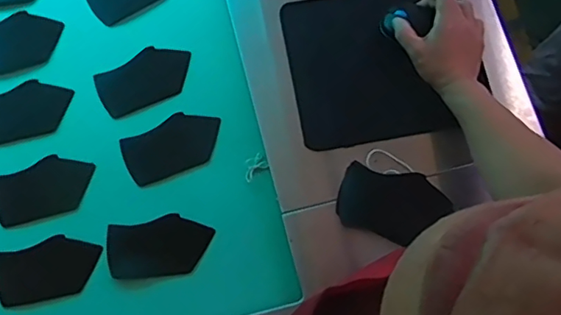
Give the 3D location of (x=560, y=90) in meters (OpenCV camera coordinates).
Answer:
(0.727, -0.175, 1.390)

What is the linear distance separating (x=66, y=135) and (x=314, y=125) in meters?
0.332

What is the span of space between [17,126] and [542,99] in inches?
51.32

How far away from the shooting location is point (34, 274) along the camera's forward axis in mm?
673

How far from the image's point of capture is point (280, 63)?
70.0 cm

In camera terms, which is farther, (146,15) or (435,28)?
(146,15)

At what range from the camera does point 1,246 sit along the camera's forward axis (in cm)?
68.2

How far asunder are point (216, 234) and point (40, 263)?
22.4cm

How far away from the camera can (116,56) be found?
748 millimetres

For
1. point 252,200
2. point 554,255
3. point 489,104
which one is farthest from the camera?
point 252,200

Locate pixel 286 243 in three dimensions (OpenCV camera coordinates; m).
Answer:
(0.008, 0.106, 0.662)

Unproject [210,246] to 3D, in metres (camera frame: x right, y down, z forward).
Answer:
(-0.088, 0.112, 0.677)

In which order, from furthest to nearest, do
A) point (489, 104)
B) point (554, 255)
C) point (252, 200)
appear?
point (252, 200) → point (489, 104) → point (554, 255)

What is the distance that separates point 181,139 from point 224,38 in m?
0.150

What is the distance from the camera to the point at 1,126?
0.721 meters

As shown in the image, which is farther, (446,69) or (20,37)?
(20,37)

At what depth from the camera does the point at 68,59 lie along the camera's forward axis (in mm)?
745

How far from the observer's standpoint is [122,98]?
73.2 cm

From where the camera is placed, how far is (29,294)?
26.32 inches

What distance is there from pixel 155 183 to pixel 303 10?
0.996 ft

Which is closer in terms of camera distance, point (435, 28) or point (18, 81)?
point (435, 28)

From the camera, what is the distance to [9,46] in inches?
29.33

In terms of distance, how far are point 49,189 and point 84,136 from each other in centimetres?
8.2
